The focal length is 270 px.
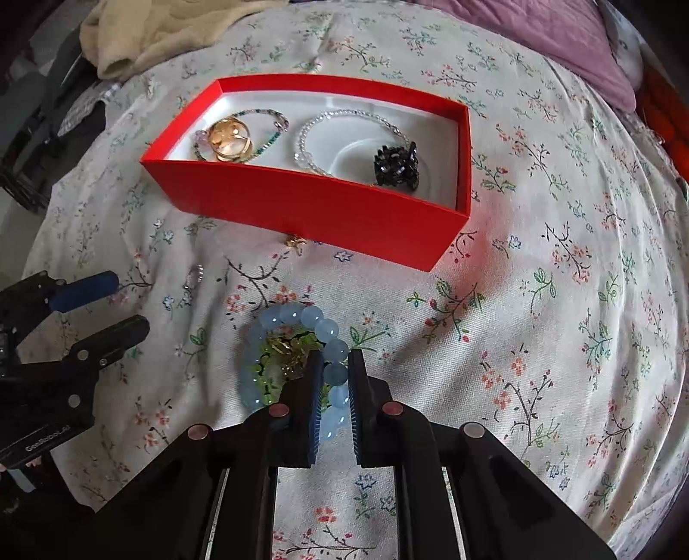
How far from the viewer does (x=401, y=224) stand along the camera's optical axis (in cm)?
11.1

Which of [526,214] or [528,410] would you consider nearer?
[528,410]

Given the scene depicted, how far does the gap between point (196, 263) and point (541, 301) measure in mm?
217

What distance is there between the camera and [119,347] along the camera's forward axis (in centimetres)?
10.8

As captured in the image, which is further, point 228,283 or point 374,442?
point 228,283

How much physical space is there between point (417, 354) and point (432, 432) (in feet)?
0.21

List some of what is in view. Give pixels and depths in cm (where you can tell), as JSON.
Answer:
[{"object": "red box", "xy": [310, 207], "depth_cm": 12.0}, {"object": "floral bedspread", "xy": [538, 302], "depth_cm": 12.8}, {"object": "blue bead bracelet", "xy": [327, 340]}]

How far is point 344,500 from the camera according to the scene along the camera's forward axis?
107mm

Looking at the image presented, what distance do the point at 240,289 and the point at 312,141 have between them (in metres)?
0.09

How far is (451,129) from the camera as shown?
12.7cm

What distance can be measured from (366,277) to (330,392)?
0.206 ft

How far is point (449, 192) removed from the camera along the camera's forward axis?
0.373 ft

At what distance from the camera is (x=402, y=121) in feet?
0.44

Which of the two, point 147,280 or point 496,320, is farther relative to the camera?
point 147,280

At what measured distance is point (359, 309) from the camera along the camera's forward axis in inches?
5.46

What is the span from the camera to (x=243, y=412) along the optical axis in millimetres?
124

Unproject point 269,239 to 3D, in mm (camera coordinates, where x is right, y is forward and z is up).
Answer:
(-40, 153, 31)

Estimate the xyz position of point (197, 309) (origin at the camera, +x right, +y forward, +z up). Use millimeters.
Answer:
(-83, 142, -11)
